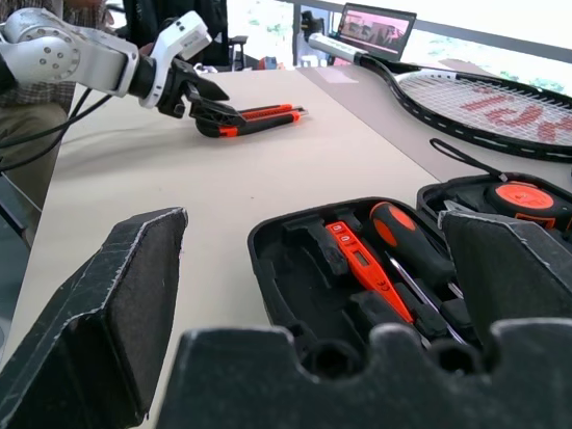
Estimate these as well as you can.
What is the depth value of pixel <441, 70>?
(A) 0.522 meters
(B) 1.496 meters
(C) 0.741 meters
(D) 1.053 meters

(C)

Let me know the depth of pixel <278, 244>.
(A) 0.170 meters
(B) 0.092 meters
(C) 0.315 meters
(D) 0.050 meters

(C)

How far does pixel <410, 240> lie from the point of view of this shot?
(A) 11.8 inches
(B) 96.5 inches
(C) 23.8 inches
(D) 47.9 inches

(A)

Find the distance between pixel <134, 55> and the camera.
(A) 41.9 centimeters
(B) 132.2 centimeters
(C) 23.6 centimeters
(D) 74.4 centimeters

(A)

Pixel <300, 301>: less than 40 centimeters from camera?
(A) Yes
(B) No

(A)

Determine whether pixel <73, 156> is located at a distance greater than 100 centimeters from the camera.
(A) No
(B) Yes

(A)

